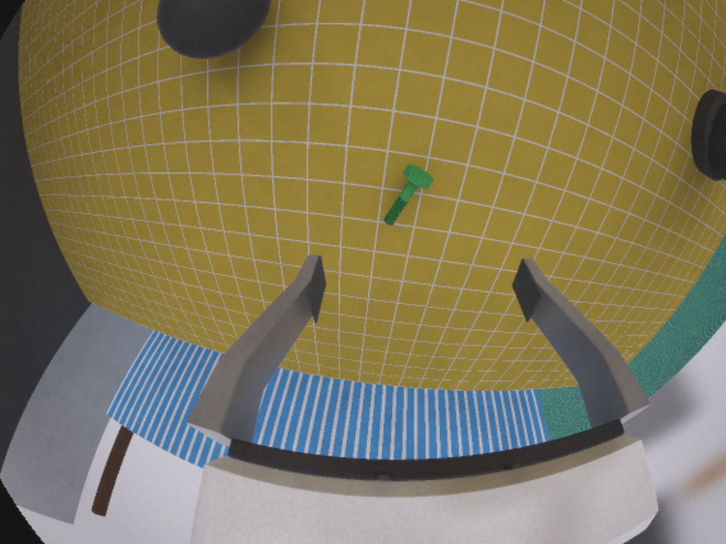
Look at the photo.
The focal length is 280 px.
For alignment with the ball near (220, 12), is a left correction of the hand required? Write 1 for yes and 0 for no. 1
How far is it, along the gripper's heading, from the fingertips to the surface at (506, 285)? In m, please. 0.072 metres
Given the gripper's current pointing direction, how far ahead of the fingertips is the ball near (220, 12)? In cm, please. 3.2 centimetres
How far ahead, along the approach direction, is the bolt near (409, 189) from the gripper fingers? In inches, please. 2.6 inches
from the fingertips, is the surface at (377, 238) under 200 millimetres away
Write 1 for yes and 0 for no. 1
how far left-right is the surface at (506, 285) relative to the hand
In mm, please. Right by 89 millimetres
